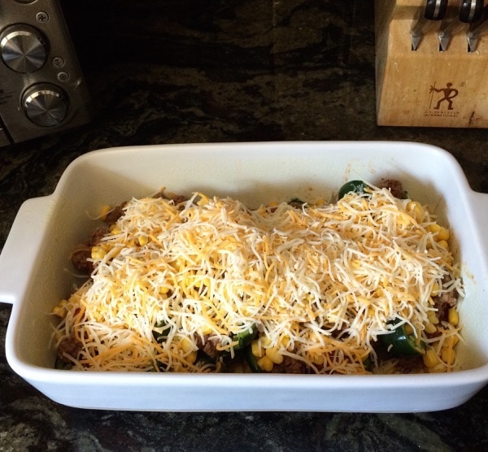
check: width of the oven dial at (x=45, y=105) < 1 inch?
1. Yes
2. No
2.

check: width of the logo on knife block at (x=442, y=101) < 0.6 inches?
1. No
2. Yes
1.

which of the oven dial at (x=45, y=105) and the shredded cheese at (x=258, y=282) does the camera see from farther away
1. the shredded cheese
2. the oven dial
2.

